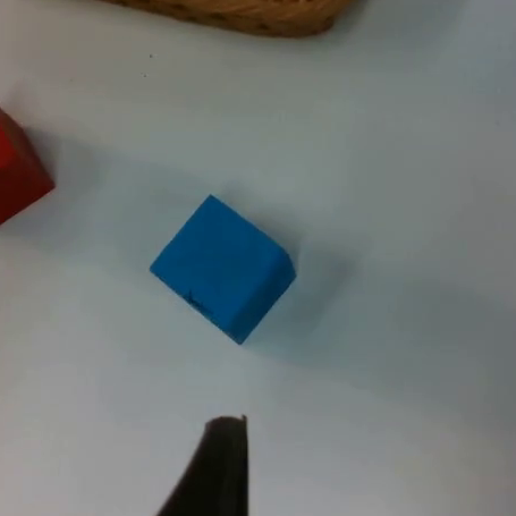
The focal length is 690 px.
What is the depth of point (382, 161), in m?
0.380
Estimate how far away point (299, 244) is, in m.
0.377
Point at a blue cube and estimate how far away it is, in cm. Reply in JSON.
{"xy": [231, 272], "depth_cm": 33.0}
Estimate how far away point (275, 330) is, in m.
0.368
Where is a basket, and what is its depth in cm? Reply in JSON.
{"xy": [281, 11], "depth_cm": 34.0}
